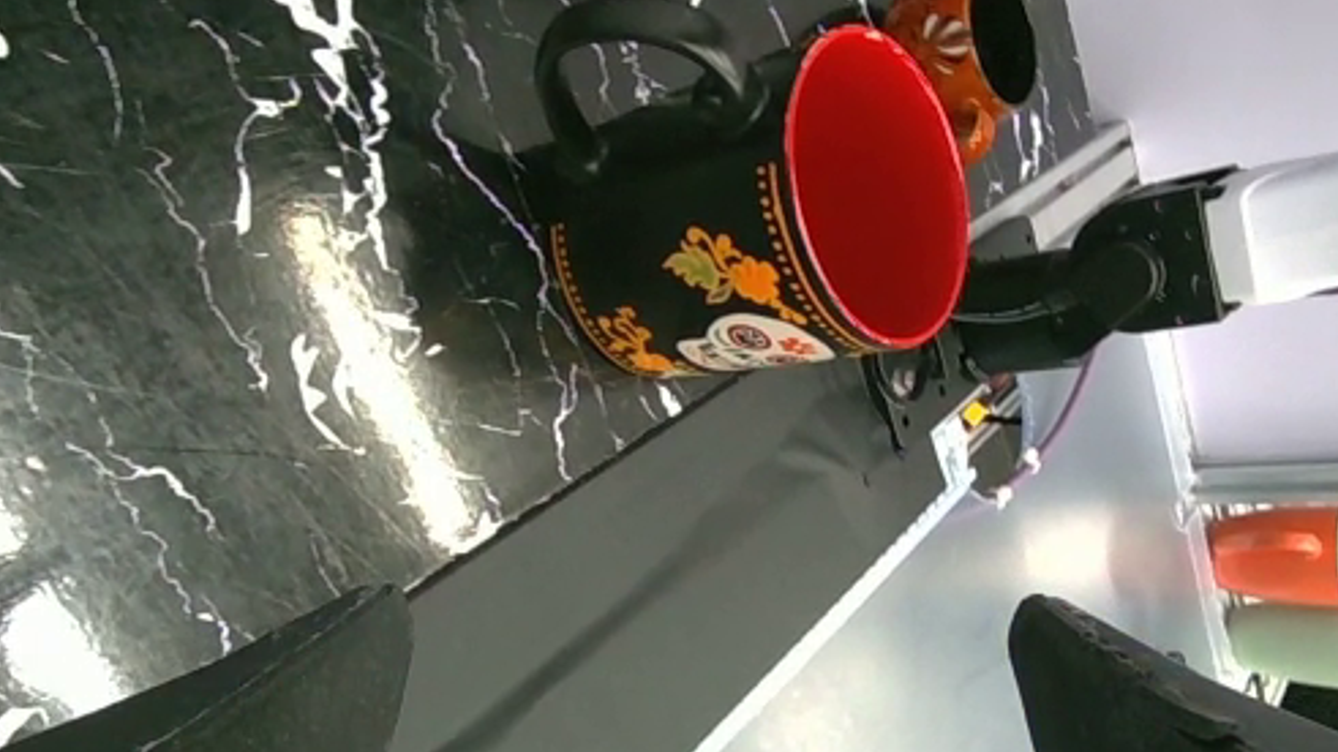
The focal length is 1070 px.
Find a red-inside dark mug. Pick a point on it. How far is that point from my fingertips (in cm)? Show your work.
Where the fingertips would meet: at (709, 606), depth ≈ 14.9 cm
Red-inside dark mug: at (794, 232), depth ≈ 31.2 cm
Ahead = object depth − fingertip depth = 31.2 − 14.9 = 16.3 cm
Right of the fingertips ≈ 2.3 cm
Down from the fingertips ≈ -8.8 cm
Straight-line distance = √(ahead² + right² + down²) = √(16.3² + 2.3² + (-8.8)²) = 18.7 cm
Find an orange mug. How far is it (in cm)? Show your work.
Pixel: (1284, 554)
Opposite edges: (1288, 508), (1288, 603)
Span in pixels = 603 − 508 = 95 px
Real span ≈ 7.8 cm
Distance = focal length × real span / span in pixels = 1070 × 7.8 / 95 = 87.9 cm
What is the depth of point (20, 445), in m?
0.259
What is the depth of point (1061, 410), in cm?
68.7
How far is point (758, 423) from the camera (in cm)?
46.3
